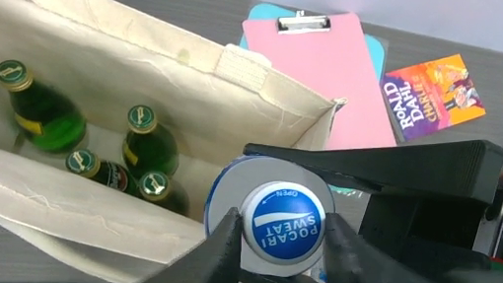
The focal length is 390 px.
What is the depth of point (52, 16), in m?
0.30
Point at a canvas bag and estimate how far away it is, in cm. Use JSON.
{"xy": [110, 56], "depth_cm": 33.1}
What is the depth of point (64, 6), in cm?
29.4
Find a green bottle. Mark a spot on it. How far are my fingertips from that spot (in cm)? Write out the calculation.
Where the fingertips would meet: at (288, 217), depth ≈ 14.9 cm
Green bottle: at (49, 118), depth ≈ 43.1 cm
Forward = object depth - fingertip depth = 43.1 - 14.9 = 28.2 cm
Right of the fingertips ≈ -27.5 cm
Down from the fingertips ≈ -7.5 cm
Straight-line distance = √(forward² + right² + down²) = √(28.2² + (-27.5)² + (-7.5)²) = 40.1 cm
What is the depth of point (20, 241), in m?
0.49
